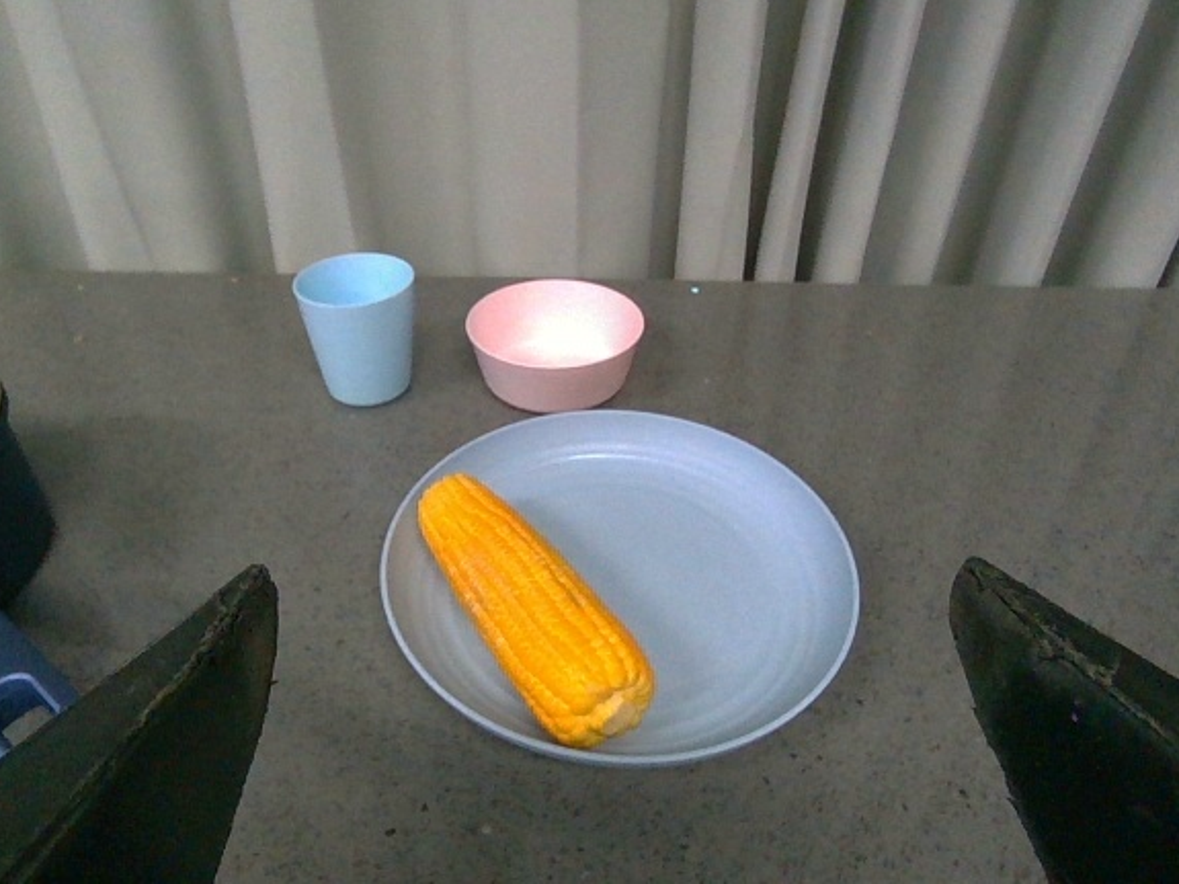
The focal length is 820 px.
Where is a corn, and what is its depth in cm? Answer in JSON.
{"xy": [534, 606], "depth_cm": 34.1}
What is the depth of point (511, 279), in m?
0.709
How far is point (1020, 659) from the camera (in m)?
0.086
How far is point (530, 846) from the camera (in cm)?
30.3
